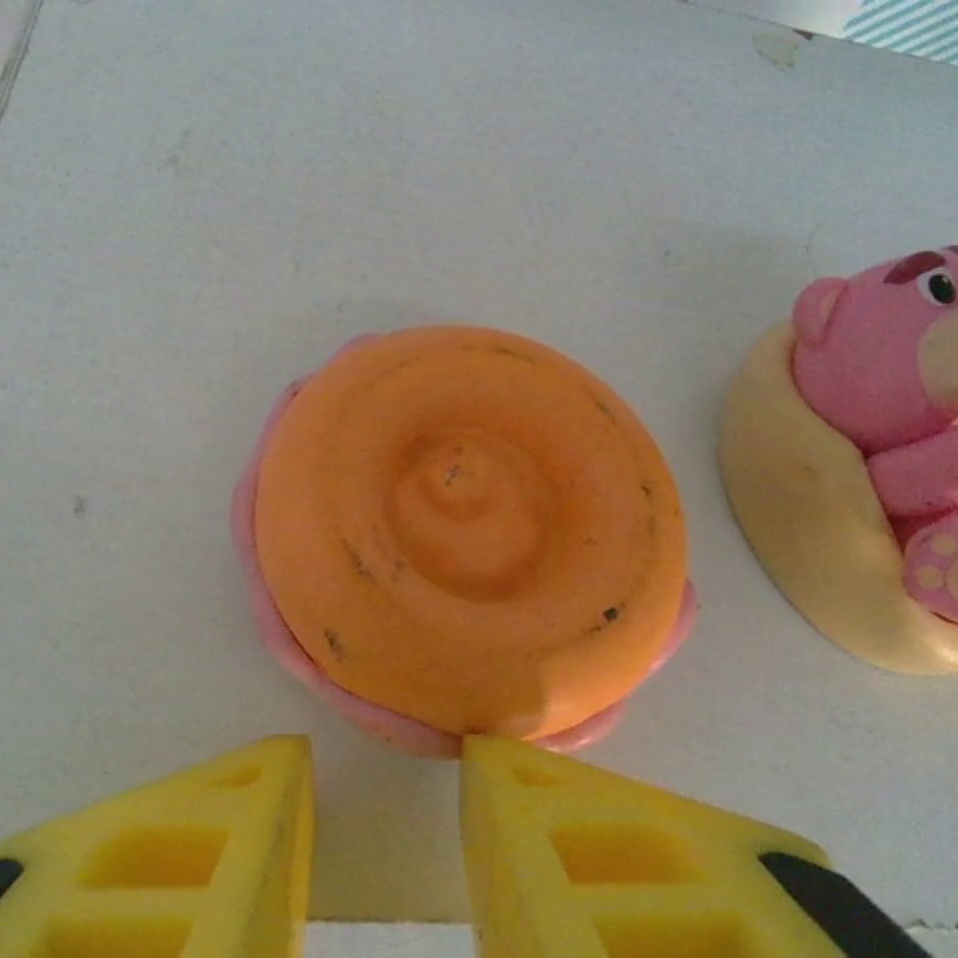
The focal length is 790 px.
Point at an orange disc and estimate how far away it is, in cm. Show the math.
Pixel: (468, 519)
Opposite edges: (265, 447), (677, 611)
Size in pixels = √((677 - 265)² + (611 - 447)²) = 443 px
Actual size ≈ 5.6 cm
Depth = focal length · actual size / size in pixels = 790 · 5.6 / 443 = 10.0 cm
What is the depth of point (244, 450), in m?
0.113
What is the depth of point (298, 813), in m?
0.080
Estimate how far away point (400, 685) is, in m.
0.088
